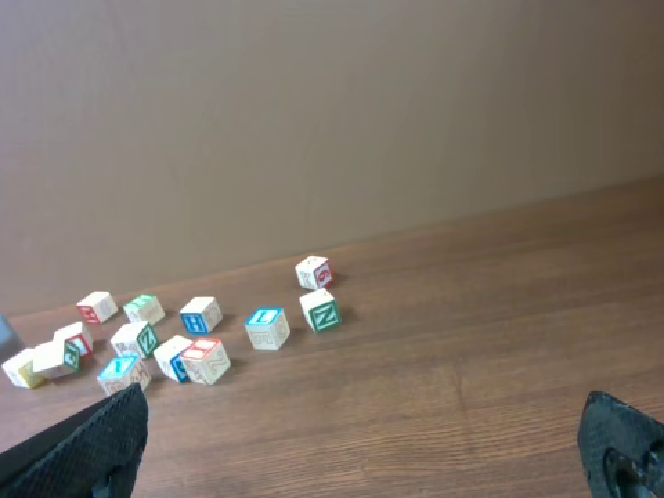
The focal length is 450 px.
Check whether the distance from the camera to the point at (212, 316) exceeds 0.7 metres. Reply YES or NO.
NO
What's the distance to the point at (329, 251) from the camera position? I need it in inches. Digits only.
25.0
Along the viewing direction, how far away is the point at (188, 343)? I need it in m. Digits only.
0.445
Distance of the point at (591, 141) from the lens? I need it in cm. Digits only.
58.0
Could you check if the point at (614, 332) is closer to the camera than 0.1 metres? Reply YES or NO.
NO
